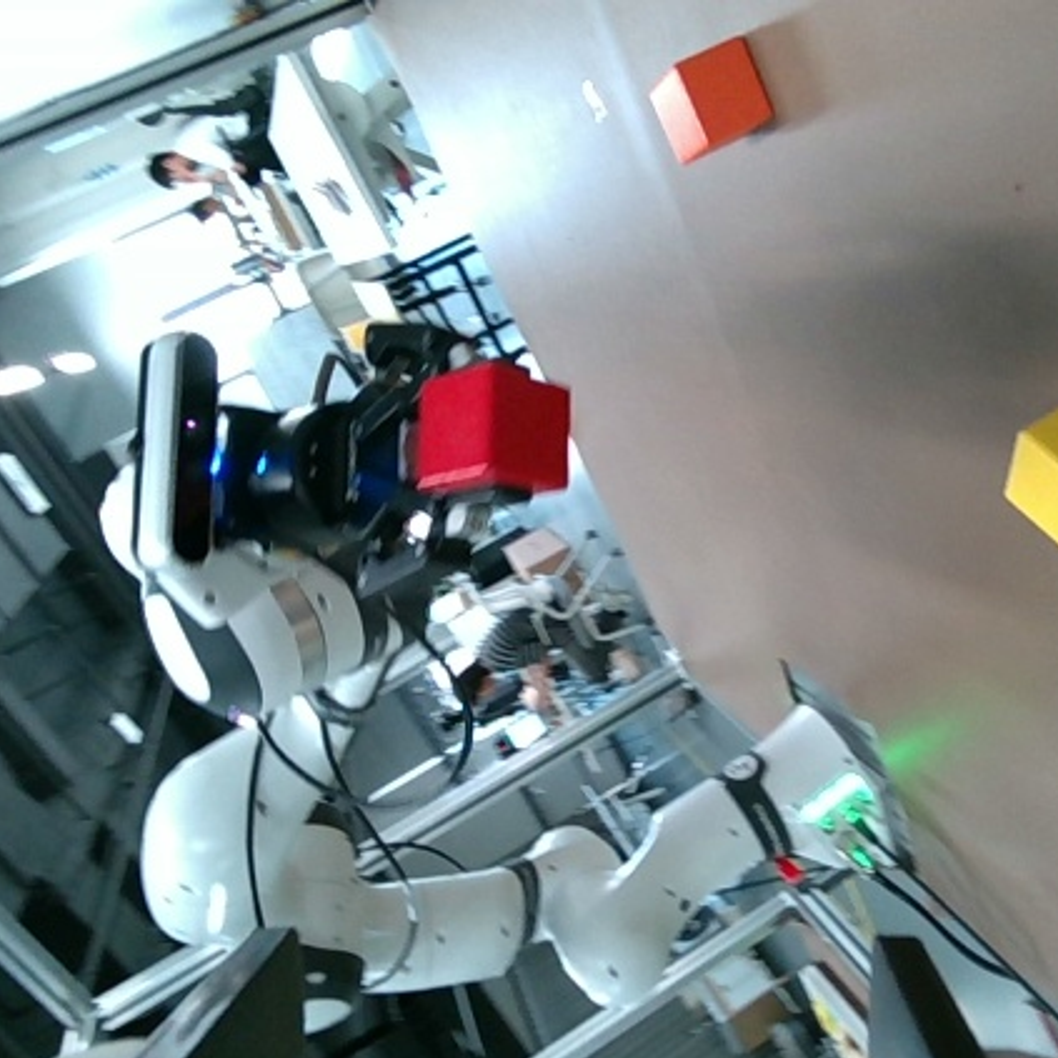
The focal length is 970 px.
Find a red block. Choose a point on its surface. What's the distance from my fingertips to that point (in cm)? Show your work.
Where the fingertips would meet: pixel (598, 957), depth ≈ 16.4 cm
Red block: pixel (714, 101), depth ≈ 57.6 cm
Ahead = object depth − fingertip depth = 57.6 − 16.4 = 41.2 cm
Right of the fingertips ≈ 4.2 cm
Down from the fingertips ≈ -36.1 cm
Distance = √(ahead² + right² + down²) = √(41.2² + 4.2² + (-36.1)²) = 54.9 cm
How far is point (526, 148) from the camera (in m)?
1.036
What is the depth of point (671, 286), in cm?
87.5
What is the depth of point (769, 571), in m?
1.044
